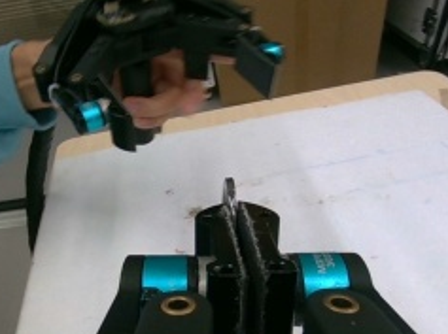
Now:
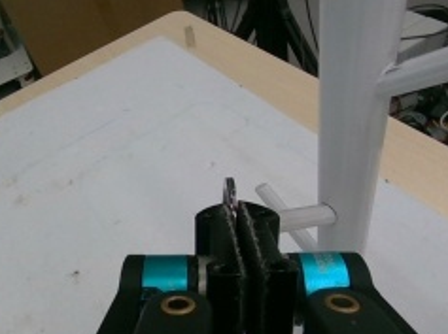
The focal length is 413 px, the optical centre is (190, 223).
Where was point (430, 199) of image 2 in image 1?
out of view
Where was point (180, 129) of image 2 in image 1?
[447, 187]
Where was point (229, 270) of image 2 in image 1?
on the gripper
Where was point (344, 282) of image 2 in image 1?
on the gripper
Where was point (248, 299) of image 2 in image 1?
on the gripper
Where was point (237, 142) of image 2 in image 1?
out of view
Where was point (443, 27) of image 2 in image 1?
out of view
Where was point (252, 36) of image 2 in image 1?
out of view
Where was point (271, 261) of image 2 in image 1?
on the gripper
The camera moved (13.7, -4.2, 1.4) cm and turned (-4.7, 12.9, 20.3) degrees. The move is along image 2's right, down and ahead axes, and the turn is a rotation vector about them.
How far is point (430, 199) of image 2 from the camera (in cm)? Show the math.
Same point in image 1: out of view, so can't triangulate
Depth by eye ≈ 32.7 cm
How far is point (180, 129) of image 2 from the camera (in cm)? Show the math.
Same point in image 1: (447, 187)
Lens distortion: small
With the camera's turn undone = (447, 187) rotated by (4.7, -12.9, -20.3) degrees = (306, 94)
Parallax in x = 306 − 180 = 126 px
Pixels from centre = 306 − 190 = 116 px
Depth = (focal length × move right − pixels from centre × move ahead) / parallax = (413 × 13.7 − 116 × 1.4) / 126 = (5658.1 − 162.4) / 126 = 5495.7 / 126 = 43.6 cm
